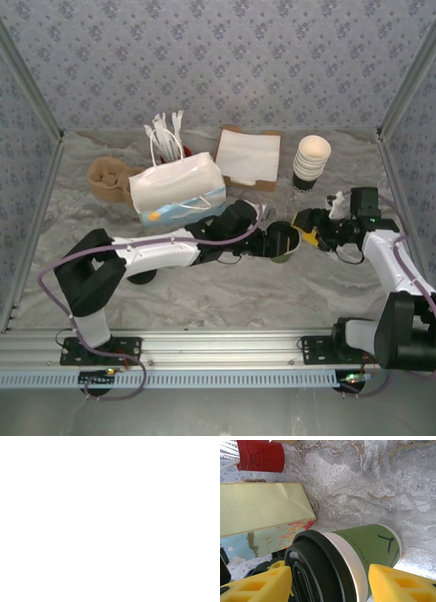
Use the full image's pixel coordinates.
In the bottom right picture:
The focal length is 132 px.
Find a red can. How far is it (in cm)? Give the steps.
Location: (261, 455)
Edges: (239, 456), (284, 456)
Size in the image = 284 - 239 = 45 px
Real size ~ 11.6 cm
Depth = focal length * real size / size in the image = 132 * 11.6 / 45 = 34.0 cm
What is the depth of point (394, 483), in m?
0.17
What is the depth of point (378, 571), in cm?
7.8
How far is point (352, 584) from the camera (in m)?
0.09
